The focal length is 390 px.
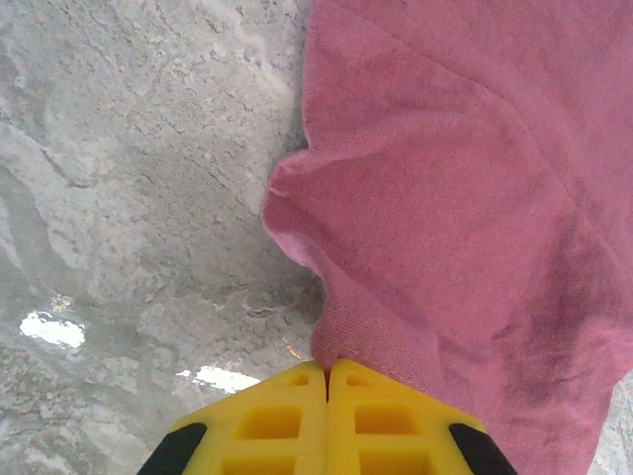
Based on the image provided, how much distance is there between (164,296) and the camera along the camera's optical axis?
112 millimetres

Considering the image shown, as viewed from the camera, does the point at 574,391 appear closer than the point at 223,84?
No

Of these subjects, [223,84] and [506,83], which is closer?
[223,84]

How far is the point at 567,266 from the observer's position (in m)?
0.151

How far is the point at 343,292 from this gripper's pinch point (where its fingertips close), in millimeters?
28

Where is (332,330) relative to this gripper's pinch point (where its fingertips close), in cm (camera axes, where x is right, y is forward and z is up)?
(0.2, 0.9, 1.1)

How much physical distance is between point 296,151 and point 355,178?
0.021 metres

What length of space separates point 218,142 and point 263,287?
45 mm

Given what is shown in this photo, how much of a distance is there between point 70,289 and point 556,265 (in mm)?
167

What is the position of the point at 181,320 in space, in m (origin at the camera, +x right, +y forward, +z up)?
(-0.041, 0.114, -0.024)

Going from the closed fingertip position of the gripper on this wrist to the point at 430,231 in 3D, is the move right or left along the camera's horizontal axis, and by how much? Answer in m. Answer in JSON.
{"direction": "right", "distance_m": 0.036}

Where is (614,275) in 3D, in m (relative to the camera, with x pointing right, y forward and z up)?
(0.116, 0.152, -0.015)

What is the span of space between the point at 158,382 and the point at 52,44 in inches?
3.74

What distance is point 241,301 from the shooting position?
0.119 m

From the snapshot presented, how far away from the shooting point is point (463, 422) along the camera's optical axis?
0.209 feet

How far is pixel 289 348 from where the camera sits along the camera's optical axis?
12.6 cm

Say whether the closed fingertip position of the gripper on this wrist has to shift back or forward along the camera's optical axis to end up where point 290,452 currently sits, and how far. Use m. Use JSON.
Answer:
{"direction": "back", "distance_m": 0.035}

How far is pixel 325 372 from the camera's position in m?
0.084

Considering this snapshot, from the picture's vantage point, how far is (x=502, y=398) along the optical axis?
0.497ft

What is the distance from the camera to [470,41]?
0.421 ft

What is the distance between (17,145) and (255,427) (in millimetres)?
90

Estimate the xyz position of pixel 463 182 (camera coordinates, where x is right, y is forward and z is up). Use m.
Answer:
(0.049, 0.134, 0.019)

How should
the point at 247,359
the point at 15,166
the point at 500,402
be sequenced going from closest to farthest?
the point at 15,166 → the point at 247,359 → the point at 500,402

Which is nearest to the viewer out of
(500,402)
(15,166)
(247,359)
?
(15,166)

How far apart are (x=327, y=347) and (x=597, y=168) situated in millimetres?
132

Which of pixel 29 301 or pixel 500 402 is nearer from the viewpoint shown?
pixel 29 301

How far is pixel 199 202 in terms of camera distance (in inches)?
4.37
